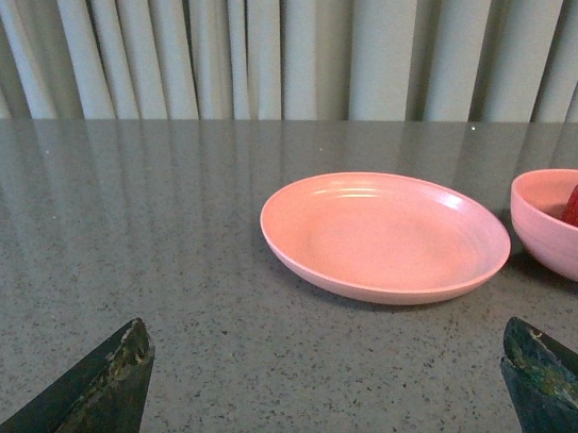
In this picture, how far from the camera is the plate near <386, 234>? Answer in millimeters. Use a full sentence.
The plate near <386, 234> is at a depth of 371 mm.
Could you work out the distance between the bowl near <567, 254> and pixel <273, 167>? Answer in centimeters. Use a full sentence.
Going straight from the bowl near <567, 254> to pixel <273, 167> covers 33.0 cm.
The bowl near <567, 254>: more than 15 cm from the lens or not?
yes
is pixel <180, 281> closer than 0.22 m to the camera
no
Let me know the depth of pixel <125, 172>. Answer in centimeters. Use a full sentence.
The camera sees pixel <125, 172> at a depth of 50.5 cm.
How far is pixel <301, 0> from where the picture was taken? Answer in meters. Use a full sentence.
In this image, the depth of pixel <301, 0> is roughly 0.637 m.
